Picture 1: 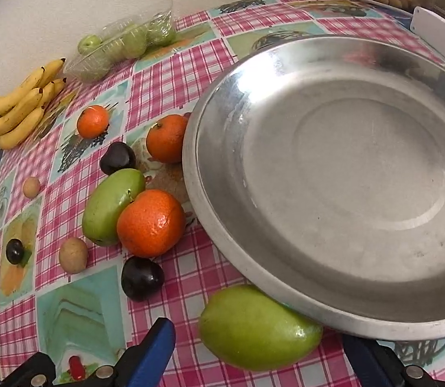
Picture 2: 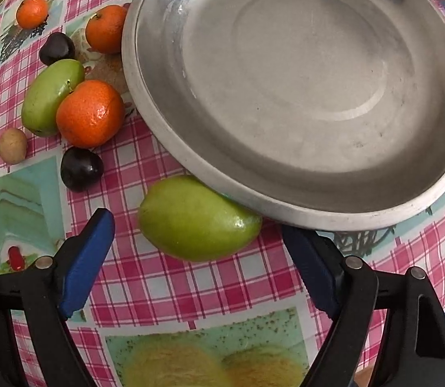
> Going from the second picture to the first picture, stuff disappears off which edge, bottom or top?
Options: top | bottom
bottom
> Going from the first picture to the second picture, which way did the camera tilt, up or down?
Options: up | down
down
